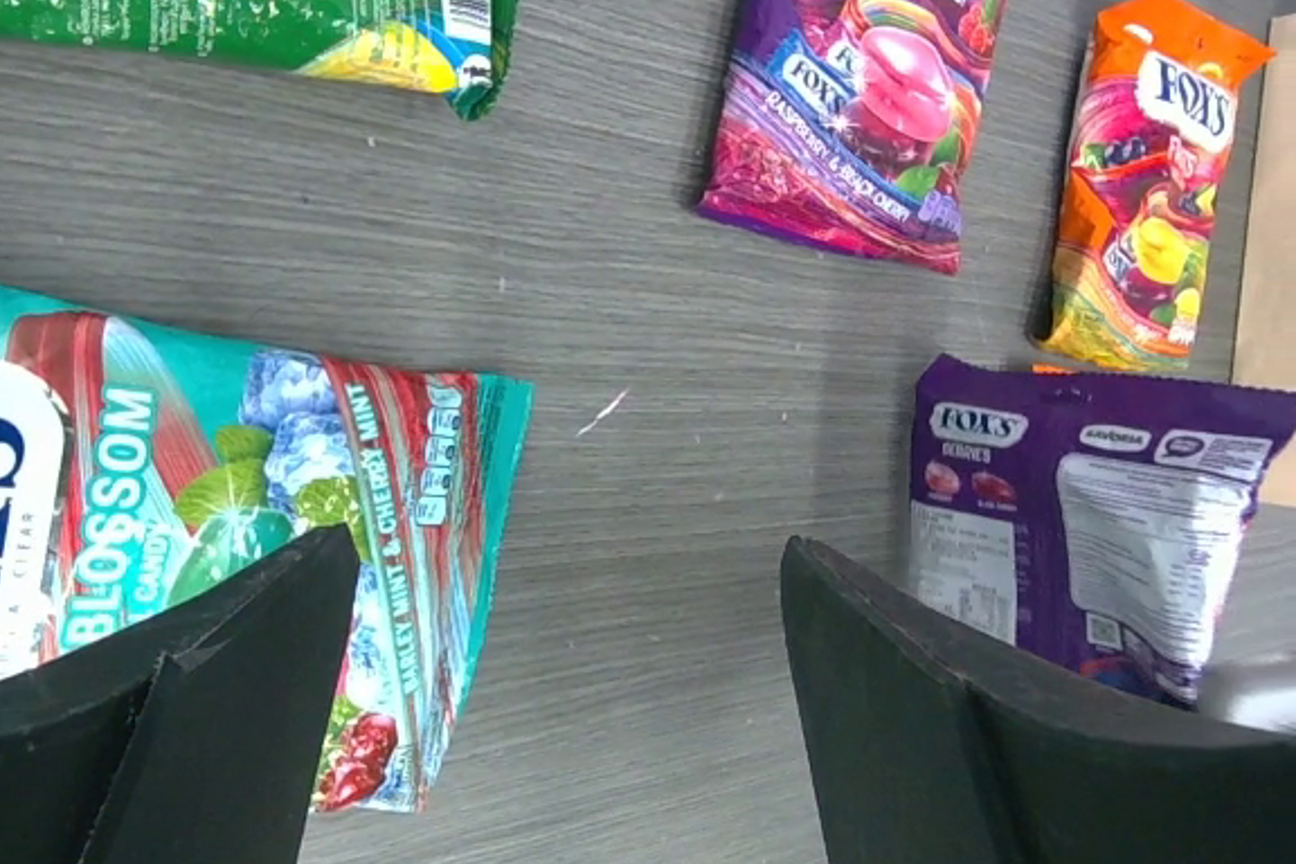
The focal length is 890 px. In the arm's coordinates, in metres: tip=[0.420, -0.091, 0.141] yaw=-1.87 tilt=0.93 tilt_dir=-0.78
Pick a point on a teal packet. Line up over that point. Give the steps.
Teal packet: pixel (73, 466)
Where the gripper would land: (366, 479)
Offset right in the image ≈ -0.068 m
Offset up in the image ≈ 0.008 m
Image right, in the arm's axes = (cos(yaw), sin(yaw)) = (cos(-1.87), sin(-1.87)) = (-0.295, -0.956)
Image up, in the arm's axes = (-sin(yaw), cos(yaw)) = (0.956, -0.295)
Move = offset right × image right + offset up × image up = -0.068 × (-0.295, -0.956) + 0.008 × (0.956, -0.295) = (0.028, 0.063) m
New position = tip + move = (0.420, -0.091) + (0.028, 0.063) = (0.448, -0.028) m
Length of the move = √(0.028² + 0.063²) = 0.069 m
Lined up before the move (within 0.02 m)? 0.069 ≥ 0.02, so no
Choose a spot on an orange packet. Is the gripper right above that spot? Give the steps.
Orange packet: pixel (1153, 129)
Where the gripper would land: (366, 479)
Offset right in the image ≈ 0.372 m
Offset up in the image ≈ 0.145 m
Image right, in the arm's axes = (cos(yaw), sin(yaw)) = (cos(-1.87), sin(-1.87)) = (-0.295, -0.956)
Image up, in the arm's axes = (-sin(yaw), cos(yaw)) = (0.956, -0.295)
Move = offset right × image right + offset up × image up = 0.372 × (-0.295, -0.956) + 0.145 × (0.956, -0.295) = (0.029, -0.398) m
New position = tip + move = (0.420, -0.091) + (0.029, -0.398) = (0.449, -0.489) m
Length of the move = √(0.029² + (-0.398)²) = 0.399 m
Lined up (within 0.02 m)? 0.399 ≥ 0.02, so no
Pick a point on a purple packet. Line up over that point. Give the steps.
Purple packet: pixel (1083, 500)
Where the gripper would land: (366, 479)
Offset right in the image ≈ 0.237 m
Offset up in the image ≈ -0.014 m
Image right, in the arm's axes = (cos(yaw), sin(yaw)) = (cos(-1.87), sin(-1.87)) = (-0.295, -0.956)
Image up, in the arm's axes = (-sin(yaw), cos(yaw)) = (0.956, -0.295)
Move = offset right × image right + offset up × image up = 0.237 × (-0.295, -0.956) + (-0.014) × (0.956, -0.295) = (-0.083, -0.222) m
New position = tip + move = (0.420, -0.091) + (-0.083, -0.222) = (0.337, -0.313) m
Length of the move = √((-0.083)² + (-0.222)²) = 0.237 m
Lined up before the move (within 0.02 m)? 0.237 ≥ 0.02, so no
